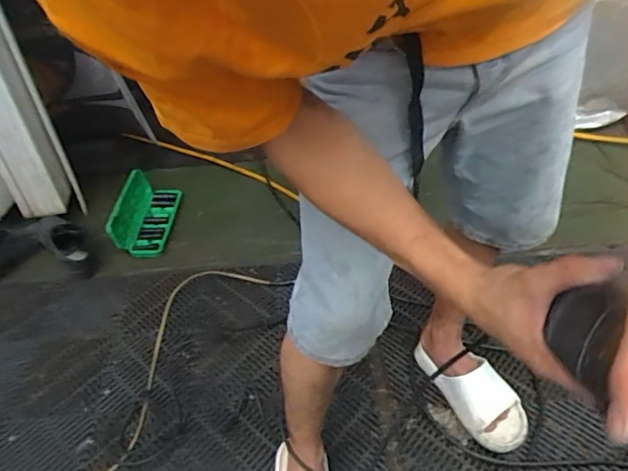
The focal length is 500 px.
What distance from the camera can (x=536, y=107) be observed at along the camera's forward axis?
58.2 centimetres

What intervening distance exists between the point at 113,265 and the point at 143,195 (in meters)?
0.250

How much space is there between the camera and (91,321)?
4.280 ft

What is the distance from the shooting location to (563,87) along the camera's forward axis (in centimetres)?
57.8

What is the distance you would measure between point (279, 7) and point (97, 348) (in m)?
1.143

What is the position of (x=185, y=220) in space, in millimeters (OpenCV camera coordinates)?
(-404, -46, 1553)

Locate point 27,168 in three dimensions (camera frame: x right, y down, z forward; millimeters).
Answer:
(-773, -180, 1315)

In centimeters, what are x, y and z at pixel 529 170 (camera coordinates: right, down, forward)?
(28.1, -8.5, 67.0)

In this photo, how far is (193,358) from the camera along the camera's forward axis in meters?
1.153

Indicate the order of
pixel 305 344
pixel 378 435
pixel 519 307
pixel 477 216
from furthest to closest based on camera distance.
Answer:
pixel 378 435 → pixel 477 216 → pixel 305 344 → pixel 519 307

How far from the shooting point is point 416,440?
1005mm

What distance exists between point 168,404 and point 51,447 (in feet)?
0.766

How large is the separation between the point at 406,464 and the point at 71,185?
1.196 m

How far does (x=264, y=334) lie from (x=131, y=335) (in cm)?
32.5

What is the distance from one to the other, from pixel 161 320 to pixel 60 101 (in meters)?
0.953

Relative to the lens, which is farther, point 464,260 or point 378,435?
point 378,435

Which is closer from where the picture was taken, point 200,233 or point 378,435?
point 378,435

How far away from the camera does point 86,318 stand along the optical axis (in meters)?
1.327

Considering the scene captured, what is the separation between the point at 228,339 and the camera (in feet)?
3.889

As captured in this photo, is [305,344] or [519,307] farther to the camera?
[305,344]

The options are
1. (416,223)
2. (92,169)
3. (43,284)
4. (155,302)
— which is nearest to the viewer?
(416,223)

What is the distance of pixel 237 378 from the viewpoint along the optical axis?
111.1 centimetres

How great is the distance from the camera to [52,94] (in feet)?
5.315
